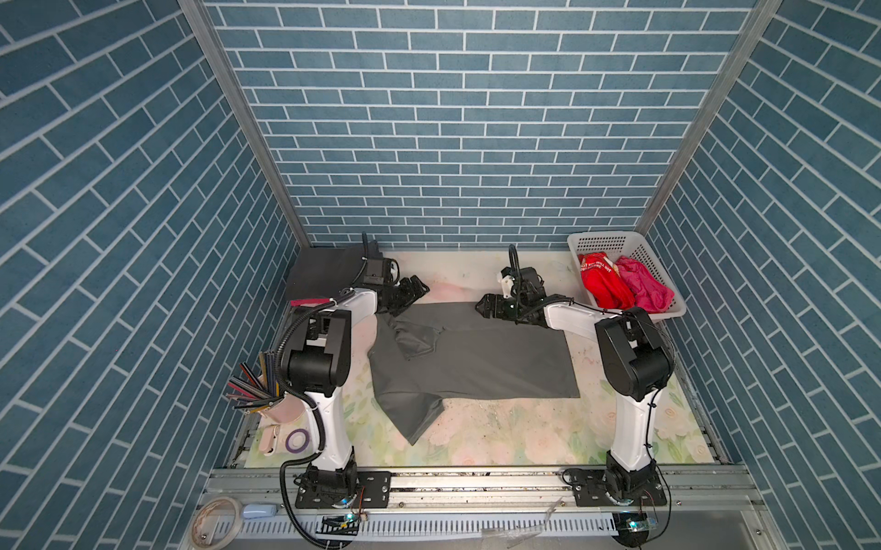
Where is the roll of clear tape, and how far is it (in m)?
(216, 522), 0.717 m
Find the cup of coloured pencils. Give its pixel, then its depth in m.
(267, 396), 0.804 m
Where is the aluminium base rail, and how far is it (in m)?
(229, 490), 0.762 m
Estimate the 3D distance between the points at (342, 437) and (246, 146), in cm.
79.7
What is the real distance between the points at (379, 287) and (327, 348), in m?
0.260
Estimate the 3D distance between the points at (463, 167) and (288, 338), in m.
0.721
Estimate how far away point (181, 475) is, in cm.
69.2
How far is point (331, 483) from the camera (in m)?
0.665
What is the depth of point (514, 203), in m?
1.118
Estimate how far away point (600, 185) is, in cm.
106.7
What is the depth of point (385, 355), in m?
0.962
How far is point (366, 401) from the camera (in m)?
0.884
